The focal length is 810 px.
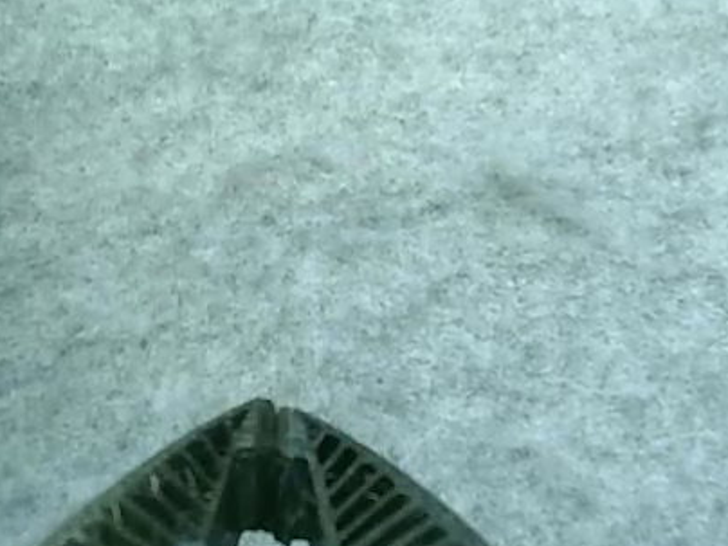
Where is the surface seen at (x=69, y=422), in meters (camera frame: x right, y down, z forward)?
(-0.059, 0.030, 0.161)

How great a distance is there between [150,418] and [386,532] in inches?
3.14

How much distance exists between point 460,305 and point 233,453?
0.078 metres

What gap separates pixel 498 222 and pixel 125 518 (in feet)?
0.378

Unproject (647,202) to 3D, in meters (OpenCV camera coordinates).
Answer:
(0.064, -0.016, 0.188)

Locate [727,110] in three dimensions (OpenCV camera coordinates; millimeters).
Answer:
(87, -39, 200)

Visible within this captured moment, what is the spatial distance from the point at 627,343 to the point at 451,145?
0.198 feet

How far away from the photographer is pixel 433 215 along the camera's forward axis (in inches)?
7.29

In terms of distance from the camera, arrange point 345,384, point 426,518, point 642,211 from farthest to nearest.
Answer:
point 642,211, point 345,384, point 426,518

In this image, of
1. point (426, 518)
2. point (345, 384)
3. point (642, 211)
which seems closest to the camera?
point (426, 518)

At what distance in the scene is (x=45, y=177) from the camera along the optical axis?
0.615 ft

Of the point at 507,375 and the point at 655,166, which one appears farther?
the point at 655,166

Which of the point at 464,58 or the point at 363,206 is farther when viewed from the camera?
the point at 464,58

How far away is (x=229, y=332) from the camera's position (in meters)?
0.171

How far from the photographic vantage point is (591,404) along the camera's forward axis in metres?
0.167

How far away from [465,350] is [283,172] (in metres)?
0.059

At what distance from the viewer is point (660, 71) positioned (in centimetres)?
20.5

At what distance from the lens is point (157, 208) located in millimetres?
184

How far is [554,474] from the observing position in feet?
0.525

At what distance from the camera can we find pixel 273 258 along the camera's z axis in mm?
179

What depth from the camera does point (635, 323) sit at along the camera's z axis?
175 millimetres

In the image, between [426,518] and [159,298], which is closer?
[426,518]

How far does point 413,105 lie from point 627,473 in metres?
0.097
